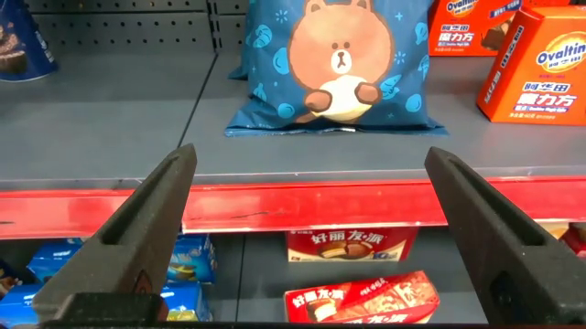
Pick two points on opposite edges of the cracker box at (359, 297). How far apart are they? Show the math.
Physical span ≈ 24.8 cm
Opposite edges: (284, 297), (438, 297)
Span in pixels = 438 - 284 = 154 px
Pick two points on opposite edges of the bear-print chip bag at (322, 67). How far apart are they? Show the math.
Physical span ≈ 15.6 cm
Opposite edges: (250, 68), (429, 66)
Span in pixels = √((429 - 250)² + (68 - 66)²) = 179 px
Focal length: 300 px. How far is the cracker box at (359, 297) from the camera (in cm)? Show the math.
Depth = focal length · physical span / span in pixels = 300 · 24.8 / 154 = 48.3 cm
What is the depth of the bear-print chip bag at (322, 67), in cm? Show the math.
Depth = focal length · physical span / span in pixels = 300 · 15.6 / 179 = 26.1 cm
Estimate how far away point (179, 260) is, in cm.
55.3
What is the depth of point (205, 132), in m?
0.296
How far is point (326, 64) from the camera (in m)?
0.246
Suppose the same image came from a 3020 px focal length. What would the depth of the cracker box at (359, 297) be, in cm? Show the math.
Depth = focal length · physical span / span in pixels = 3020 · 24.8 / 154 = 486.3 cm
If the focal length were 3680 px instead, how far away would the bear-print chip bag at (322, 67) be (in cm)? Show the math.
Depth = focal length · physical span / span in pixels = 3680 · 15.6 / 179 = 320.7 cm
